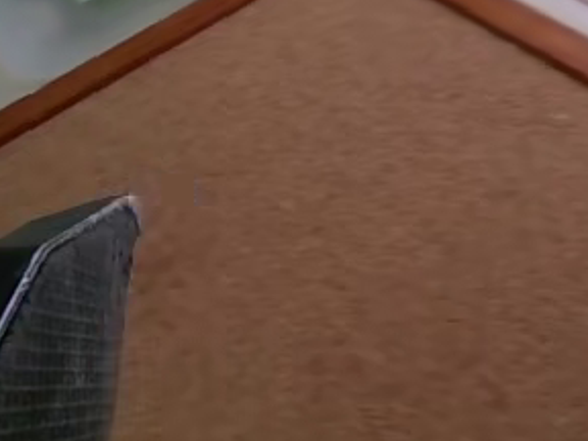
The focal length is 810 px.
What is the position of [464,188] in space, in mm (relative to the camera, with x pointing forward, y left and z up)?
(251, -54, 10)

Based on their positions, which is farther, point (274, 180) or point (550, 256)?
point (274, 180)

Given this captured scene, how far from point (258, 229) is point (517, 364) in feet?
0.30

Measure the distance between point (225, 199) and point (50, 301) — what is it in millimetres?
194

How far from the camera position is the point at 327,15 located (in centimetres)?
32.6

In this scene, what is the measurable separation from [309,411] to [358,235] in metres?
0.06

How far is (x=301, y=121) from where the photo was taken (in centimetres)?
28.6

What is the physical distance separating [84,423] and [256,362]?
0.15 metres

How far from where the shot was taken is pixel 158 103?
0.31 meters

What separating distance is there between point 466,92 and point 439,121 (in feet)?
0.06

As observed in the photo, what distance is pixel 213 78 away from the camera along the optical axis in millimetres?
312

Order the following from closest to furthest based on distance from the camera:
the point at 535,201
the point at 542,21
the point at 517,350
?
the point at 517,350, the point at 535,201, the point at 542,21

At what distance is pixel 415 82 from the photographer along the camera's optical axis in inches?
11.37

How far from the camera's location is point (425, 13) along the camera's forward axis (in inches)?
12.38

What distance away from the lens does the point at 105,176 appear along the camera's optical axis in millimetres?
286

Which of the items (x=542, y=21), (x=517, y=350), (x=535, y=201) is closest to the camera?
(x=517, y=350)

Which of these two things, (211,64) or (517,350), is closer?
(517,350)

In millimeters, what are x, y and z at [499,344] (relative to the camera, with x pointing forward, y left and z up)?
(214, -55, -33)

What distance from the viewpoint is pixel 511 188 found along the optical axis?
24.7cm

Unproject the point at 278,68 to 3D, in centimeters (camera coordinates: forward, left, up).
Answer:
(30.9, 0.5, 5.9)

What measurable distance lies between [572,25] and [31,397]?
0.27 metres

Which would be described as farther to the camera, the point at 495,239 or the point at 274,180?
the point at 274,180

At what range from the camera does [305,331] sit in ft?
0.75
